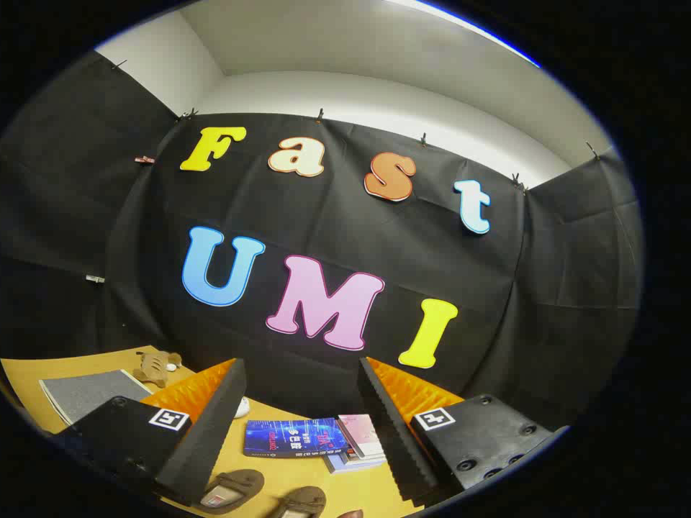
**Which is farther from the spot the photo was taken from, the spot at pixel [409, 412] or the spot at pixel [475, 134]? Format: JSON**
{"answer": "spot at pixel [475, 134]"}

**What depth would a depth sensor at the camera report for the spot at pixel [335, 199]? (in centimeters) Format: JSON**
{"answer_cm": 86.1}

**I want to know how far the spot at pixel [387, 346] is from the camera. (in centimeters) Format: JSON**
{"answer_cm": 79.3}

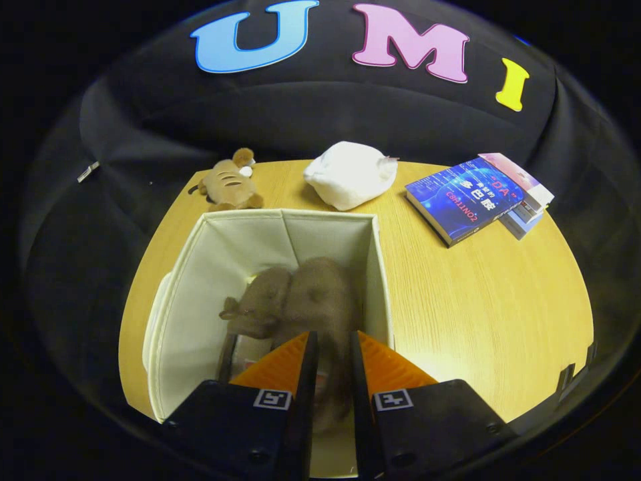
**Which is farther from the spot the photo was taken from, the spot at pixel [480, 352] or the spot at pixel [352, 115]? Format: JSON**
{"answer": "spot at pixel [352, 115]"}

**What depth would a depth sensor at the camera report for the spot at pixel [429, 200]? (in centimeters) Format: JSON**
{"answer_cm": 39.9}

**I want to know how far the spot at pixel [391, 198] is from the camera. (in centimeters) Format: JSON**
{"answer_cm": 46.4}

